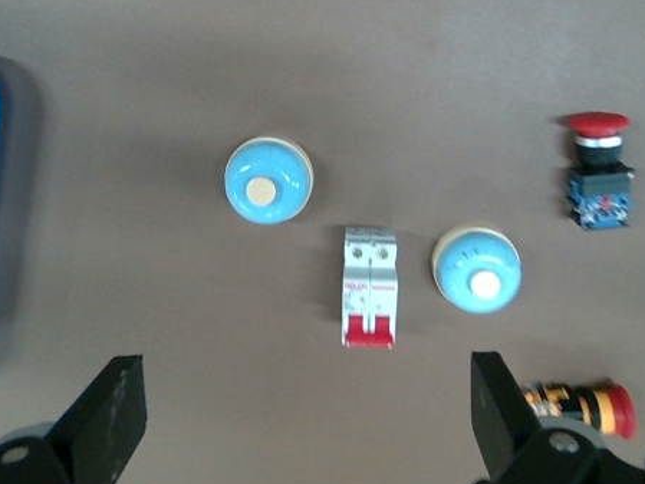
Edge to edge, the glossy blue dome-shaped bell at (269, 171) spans 0.06 metres.
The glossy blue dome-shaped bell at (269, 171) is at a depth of 0.38 metres.
